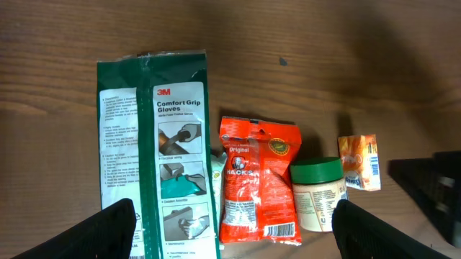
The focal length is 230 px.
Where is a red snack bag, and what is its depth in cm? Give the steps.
Location: (261, 143)
Opposite edges: (260, 121), (260, 239)
Span in the image = 239 - 121 = 118 px
Physical span ≈ 15.1 cm
Depth = focal length × physical span / span in the image = 230 × 15.1 / 118 = 29.4 cm
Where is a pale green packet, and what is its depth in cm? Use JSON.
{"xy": [218, 162], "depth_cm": 29.0}
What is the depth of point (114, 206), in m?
0.086
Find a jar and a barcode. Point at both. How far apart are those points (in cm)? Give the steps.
Jar: pixel (318, 175), depth ≈ 28.1 cm
Barcode: pixel (284, 229), depth ≈ 29.8 cm
Offset across the image ≈ 8.2 cm
Depth offset = 29.8 - 28.1 = 1.7 cm
Straight-line distance = √(offset across the image² + depth offset²) = √(8.2² + 1.7²) = 8.4 cm
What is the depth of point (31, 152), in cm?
27.2
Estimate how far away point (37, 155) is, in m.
0.273
